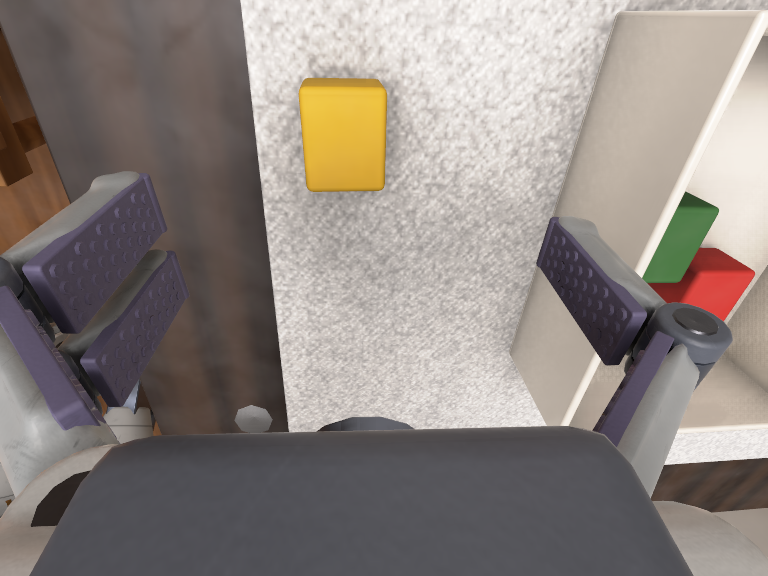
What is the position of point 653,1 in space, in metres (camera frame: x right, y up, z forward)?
(0.121, 0.129, 0.180)

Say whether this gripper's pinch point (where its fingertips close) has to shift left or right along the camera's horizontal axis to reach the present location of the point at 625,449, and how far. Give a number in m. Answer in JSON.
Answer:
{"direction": "right", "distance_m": 0.046}

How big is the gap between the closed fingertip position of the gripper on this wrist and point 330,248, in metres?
0.10

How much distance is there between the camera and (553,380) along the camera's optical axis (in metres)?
0.24

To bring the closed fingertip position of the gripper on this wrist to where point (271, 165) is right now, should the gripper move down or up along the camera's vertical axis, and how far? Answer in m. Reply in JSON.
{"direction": "up", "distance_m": 0.046}

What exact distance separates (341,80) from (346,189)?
0.152 feet

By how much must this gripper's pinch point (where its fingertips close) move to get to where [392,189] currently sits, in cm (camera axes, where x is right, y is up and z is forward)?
(1.2, 3.7, 8.5)

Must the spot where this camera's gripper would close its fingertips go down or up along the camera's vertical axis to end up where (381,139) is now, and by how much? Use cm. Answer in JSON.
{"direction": "up", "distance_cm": 4.8}

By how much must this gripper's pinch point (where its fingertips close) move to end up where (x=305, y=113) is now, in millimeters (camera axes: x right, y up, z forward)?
(-25, 55, 32)

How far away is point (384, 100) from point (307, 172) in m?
0.04

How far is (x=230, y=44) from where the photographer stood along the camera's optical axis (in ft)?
0.59

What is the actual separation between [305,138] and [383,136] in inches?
1.30

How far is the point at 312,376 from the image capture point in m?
0.29

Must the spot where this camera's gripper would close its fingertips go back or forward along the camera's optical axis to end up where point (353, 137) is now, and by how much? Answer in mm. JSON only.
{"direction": "forward", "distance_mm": 39}

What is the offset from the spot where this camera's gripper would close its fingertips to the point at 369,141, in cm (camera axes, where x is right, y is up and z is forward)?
(0.1, 4.7, 4.1)

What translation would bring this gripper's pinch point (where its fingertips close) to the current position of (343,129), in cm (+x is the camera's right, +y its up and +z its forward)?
(-1.0, 5.1, 3.7)

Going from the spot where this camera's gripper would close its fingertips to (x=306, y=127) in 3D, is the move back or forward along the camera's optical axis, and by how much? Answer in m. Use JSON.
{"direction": "forward", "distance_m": 0.035}

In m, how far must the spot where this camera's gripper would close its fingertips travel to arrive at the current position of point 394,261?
0.11

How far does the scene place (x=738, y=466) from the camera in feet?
1.47

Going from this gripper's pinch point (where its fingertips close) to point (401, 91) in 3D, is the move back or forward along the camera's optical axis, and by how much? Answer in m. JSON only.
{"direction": "forward", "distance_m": 0.059}
